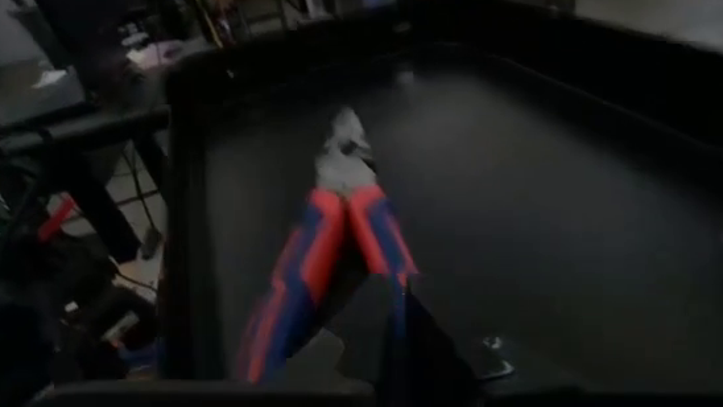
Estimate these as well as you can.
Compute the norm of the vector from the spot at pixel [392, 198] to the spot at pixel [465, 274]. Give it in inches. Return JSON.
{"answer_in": 2.3}

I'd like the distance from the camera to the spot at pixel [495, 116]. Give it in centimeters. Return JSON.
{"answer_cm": 24.9}

